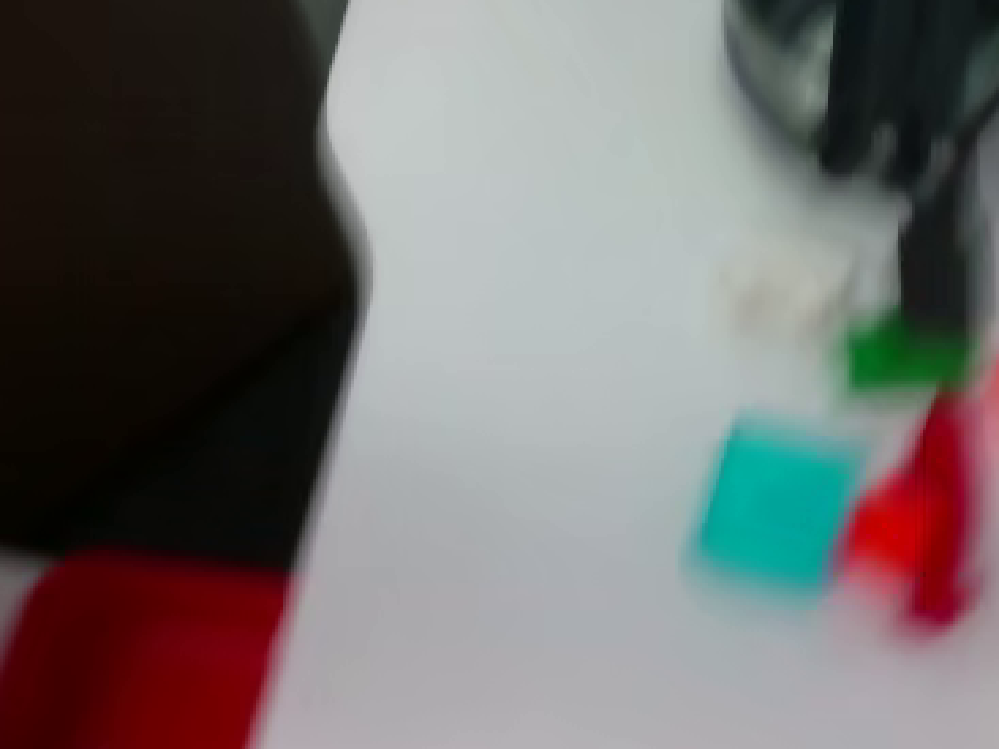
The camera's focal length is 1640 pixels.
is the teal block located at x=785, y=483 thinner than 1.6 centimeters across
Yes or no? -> no
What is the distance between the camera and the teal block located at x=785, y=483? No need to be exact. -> 14 inches
